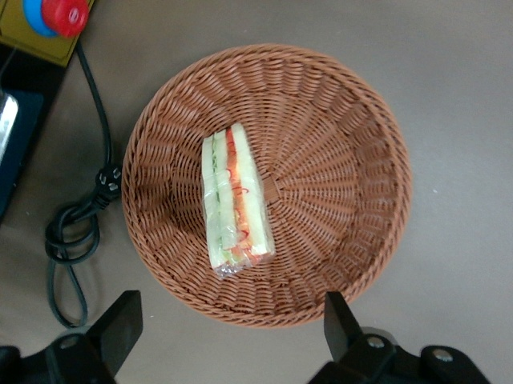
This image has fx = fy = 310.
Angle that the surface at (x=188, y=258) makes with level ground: 57°
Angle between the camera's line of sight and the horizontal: 81°
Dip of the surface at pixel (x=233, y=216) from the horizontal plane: 41°
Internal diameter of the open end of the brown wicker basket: 27.2 cm
